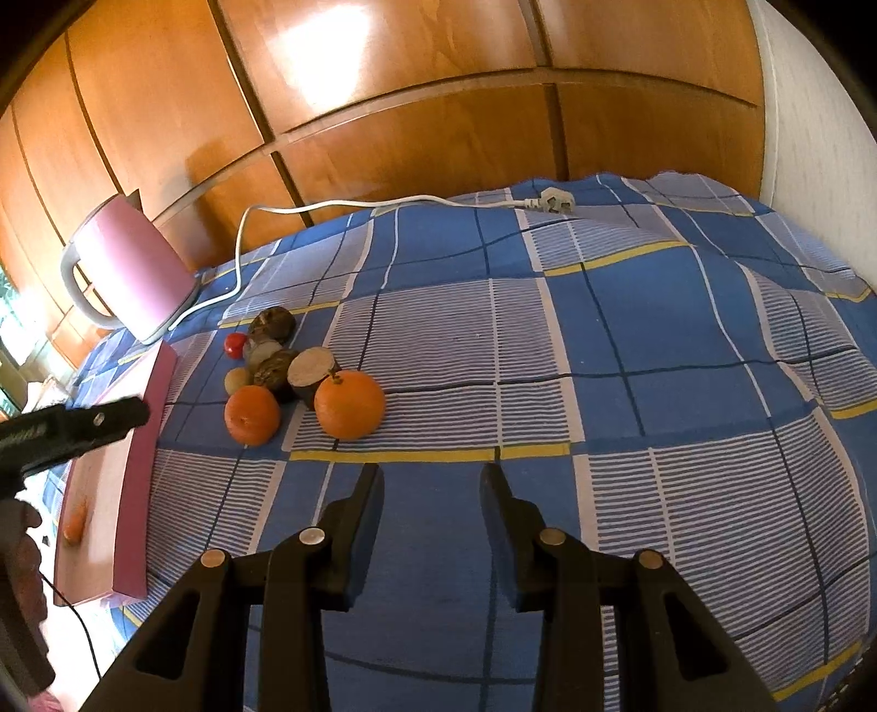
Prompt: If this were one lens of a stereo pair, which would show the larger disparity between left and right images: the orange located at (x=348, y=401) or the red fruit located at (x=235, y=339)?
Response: The orange.

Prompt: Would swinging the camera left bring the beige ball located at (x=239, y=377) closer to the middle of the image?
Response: Yes.

